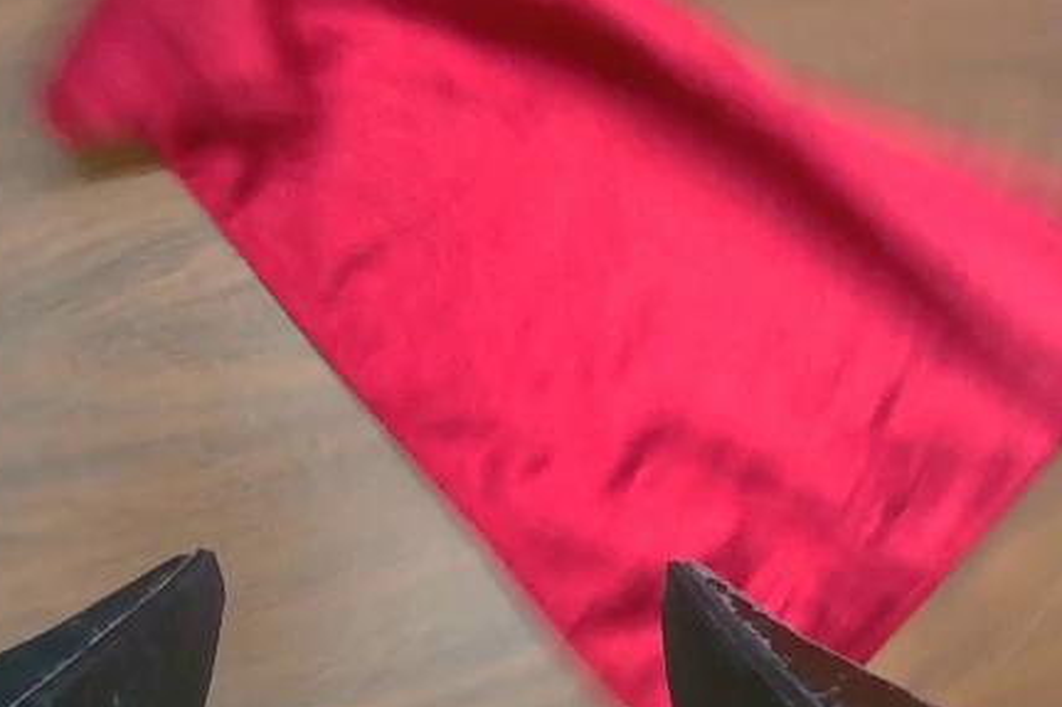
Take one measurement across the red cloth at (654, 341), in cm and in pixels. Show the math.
Physical span ≈ 39.3 cm
Endpoints: (98, 5), (977, 536)
Span in pixels = √((977 - 98)² + (536 - 5)²) = 1027 px
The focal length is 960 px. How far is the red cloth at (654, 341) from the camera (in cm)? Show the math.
Depth = focal length · physical span / span in pixels = 960 · 39.3 / 1027 = 36.7 cm
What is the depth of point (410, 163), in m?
0.323
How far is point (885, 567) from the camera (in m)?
0.396
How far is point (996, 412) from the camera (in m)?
0.418
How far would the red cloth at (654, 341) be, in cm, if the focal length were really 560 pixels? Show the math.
Depth = focal length · physical span / span in pixels = 560 · 39.3 / 1027 = 21.4 cm
